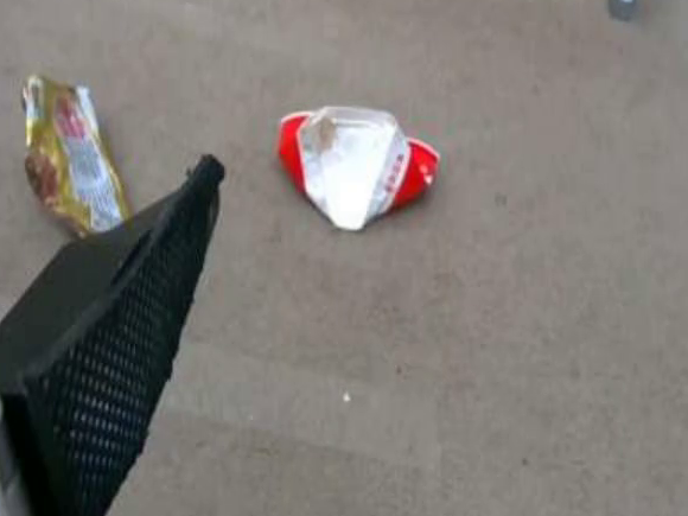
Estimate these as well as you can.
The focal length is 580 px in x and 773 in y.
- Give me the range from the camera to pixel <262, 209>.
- The depth is 0.559 m.
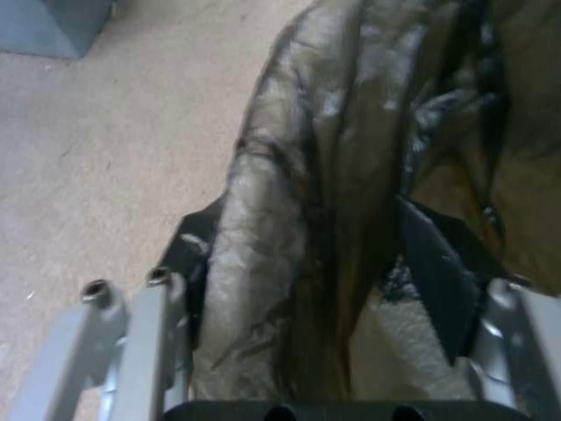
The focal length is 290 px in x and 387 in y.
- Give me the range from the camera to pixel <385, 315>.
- The depth is 0.286 m.
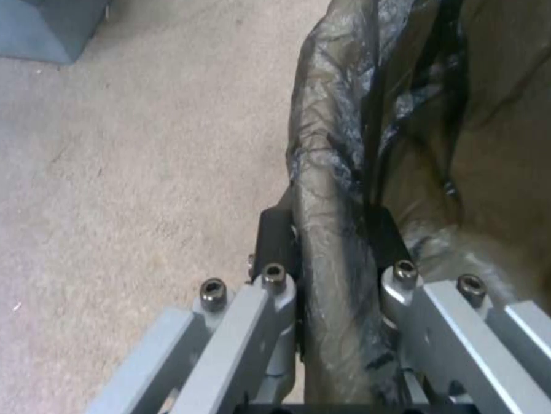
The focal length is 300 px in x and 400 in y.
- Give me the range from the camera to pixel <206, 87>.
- The depth is 0.452 m.
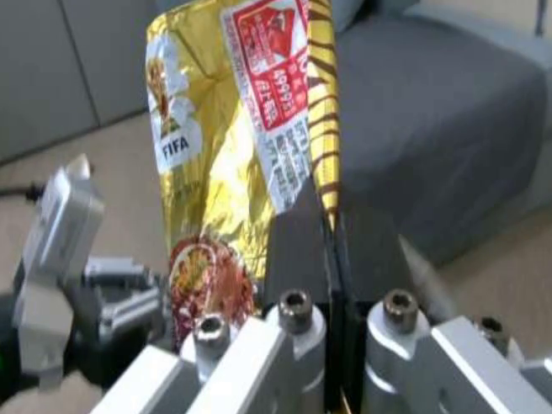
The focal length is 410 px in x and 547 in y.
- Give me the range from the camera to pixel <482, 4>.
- The depth is 1.071 m.
